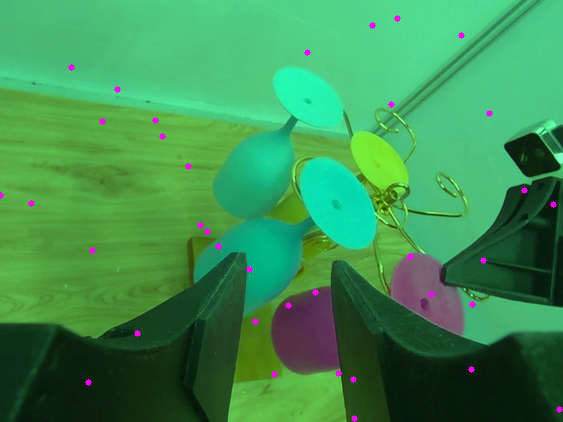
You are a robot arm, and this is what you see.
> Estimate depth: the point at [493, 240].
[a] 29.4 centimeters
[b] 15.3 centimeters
a
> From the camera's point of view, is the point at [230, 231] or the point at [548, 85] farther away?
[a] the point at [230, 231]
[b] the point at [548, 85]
b
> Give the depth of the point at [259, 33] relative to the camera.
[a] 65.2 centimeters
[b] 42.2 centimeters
a
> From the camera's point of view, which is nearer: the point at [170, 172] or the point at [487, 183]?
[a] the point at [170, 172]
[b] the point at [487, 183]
a
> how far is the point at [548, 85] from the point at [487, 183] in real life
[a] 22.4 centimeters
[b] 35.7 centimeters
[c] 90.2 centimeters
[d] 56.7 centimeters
a
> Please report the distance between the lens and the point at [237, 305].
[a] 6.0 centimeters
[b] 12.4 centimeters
b
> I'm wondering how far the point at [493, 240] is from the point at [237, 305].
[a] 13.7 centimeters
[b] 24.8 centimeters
b
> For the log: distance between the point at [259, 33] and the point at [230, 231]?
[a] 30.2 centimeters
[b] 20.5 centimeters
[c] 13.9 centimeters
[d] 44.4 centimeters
d
